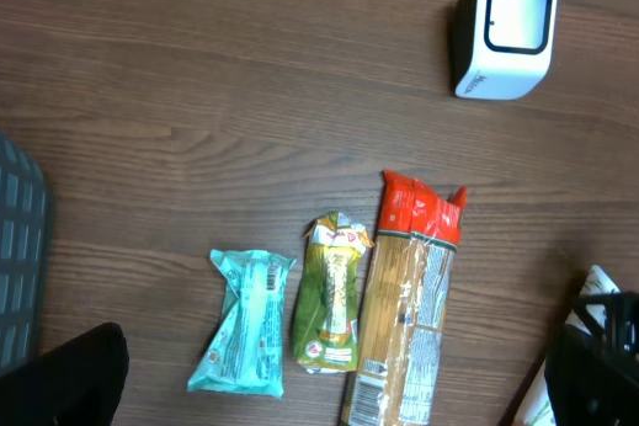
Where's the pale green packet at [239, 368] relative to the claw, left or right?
left
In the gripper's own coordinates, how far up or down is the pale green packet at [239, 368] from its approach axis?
20.1 cm down
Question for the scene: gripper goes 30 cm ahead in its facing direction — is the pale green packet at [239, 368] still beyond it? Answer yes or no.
no
